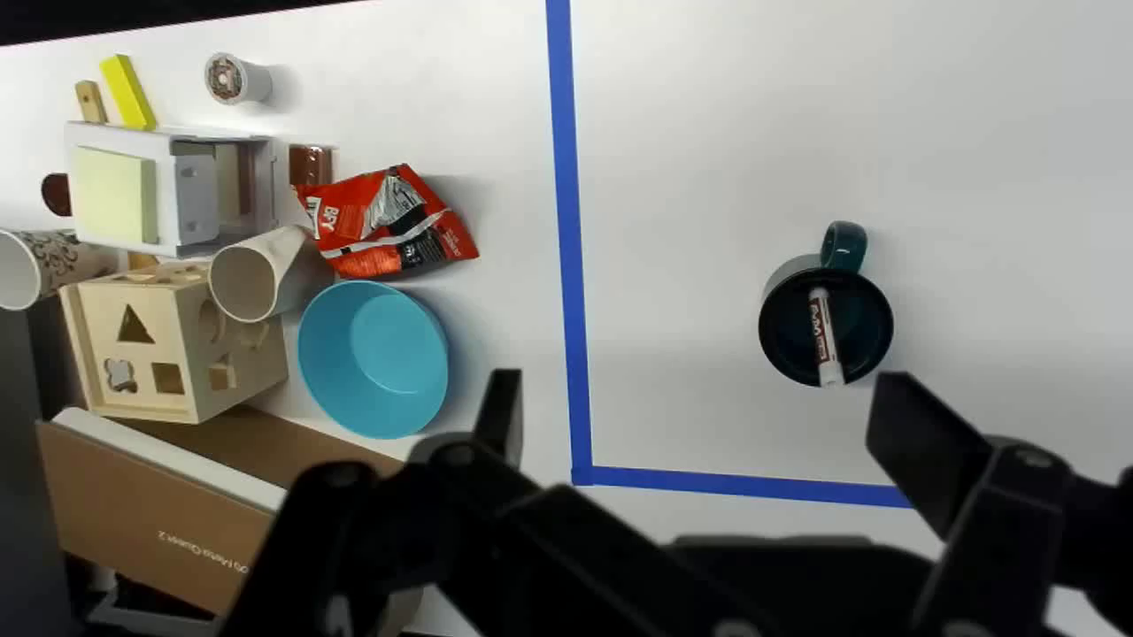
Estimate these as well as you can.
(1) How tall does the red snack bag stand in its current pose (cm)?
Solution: About 6.5 centimetres
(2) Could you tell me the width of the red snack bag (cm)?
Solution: About 10.0 centimetres
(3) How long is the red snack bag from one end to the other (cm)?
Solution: About 14.6 centimetres
